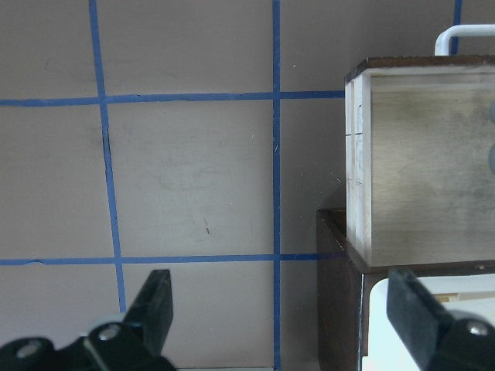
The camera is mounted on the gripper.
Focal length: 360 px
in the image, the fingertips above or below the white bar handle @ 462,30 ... below
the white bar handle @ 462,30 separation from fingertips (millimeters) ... 325
